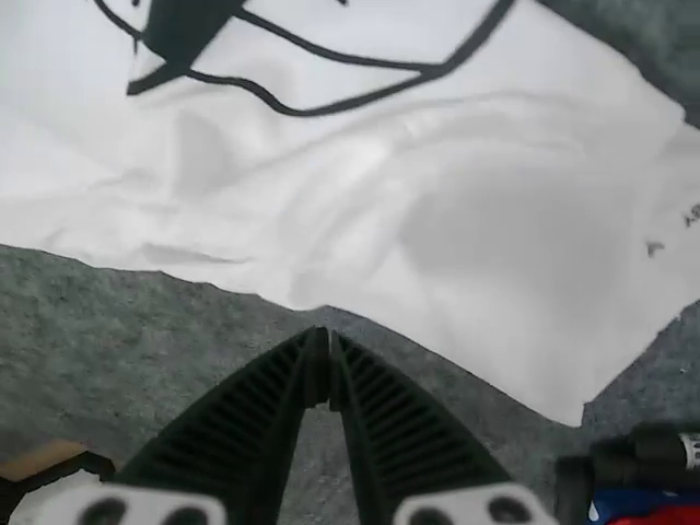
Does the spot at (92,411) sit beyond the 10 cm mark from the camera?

yes

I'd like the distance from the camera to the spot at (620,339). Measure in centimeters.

18.5 cm

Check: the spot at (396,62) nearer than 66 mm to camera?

no

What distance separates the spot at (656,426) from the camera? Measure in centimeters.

20.4 cm

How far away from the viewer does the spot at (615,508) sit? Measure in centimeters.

19.7 cm

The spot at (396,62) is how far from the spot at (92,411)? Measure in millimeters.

204 mm

